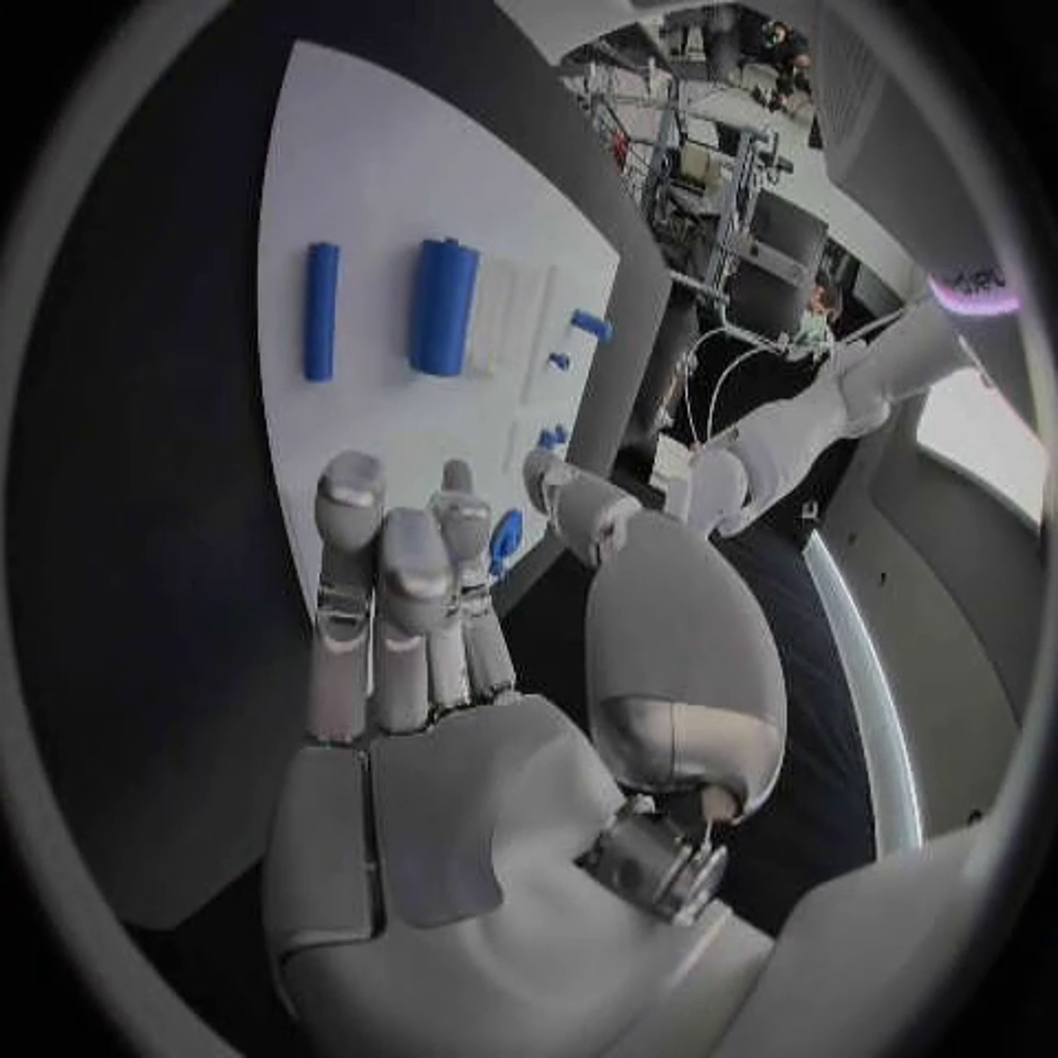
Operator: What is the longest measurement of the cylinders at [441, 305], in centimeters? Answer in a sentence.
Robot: It's 5.7 cm long.
